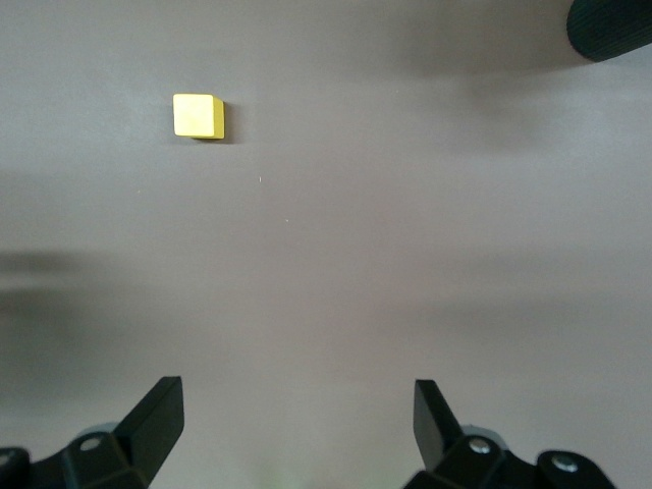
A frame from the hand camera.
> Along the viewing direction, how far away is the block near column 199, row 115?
About 485 mm.
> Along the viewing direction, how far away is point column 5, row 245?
About 571 mm.
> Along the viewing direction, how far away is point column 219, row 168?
About 545 mm.
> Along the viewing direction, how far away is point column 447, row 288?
About 572 mm.
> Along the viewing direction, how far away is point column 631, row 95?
About 518 mm.
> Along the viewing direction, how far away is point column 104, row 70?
About 522 mm.
